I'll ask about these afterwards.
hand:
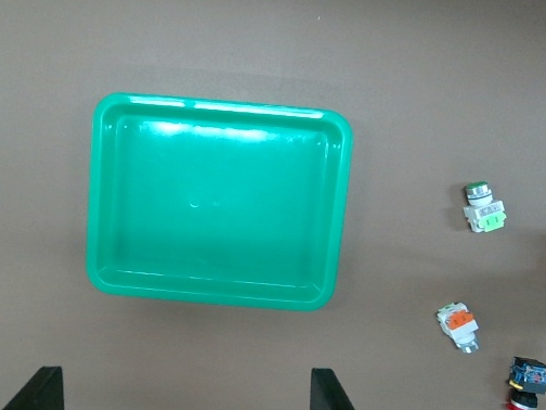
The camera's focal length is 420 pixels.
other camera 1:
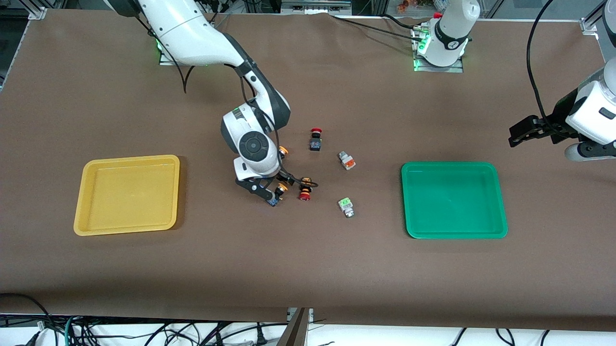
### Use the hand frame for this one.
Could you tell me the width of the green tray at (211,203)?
Somewhere near 33.0 centimetres.

